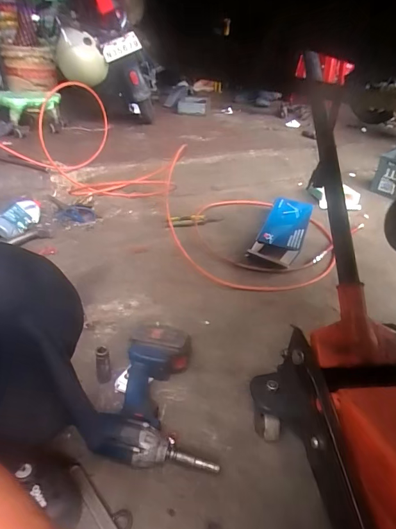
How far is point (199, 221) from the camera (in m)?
1.152
